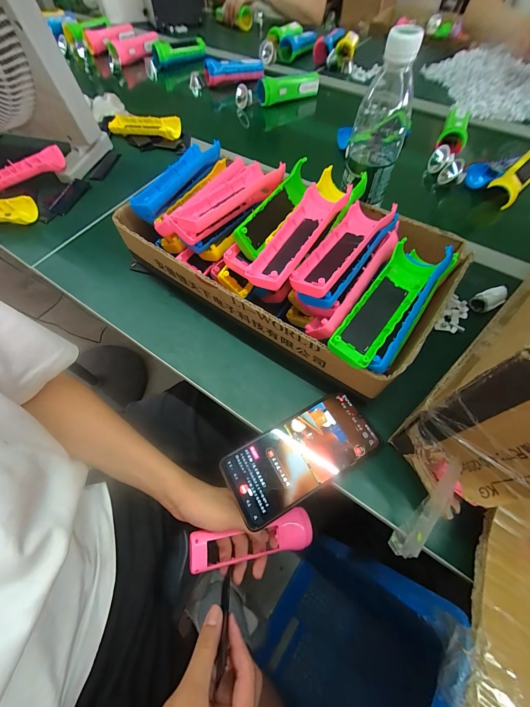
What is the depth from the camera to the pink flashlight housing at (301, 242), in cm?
29.9
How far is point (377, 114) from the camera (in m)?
0.299
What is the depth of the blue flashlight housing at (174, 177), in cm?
38.9
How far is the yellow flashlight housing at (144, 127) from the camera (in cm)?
60.1
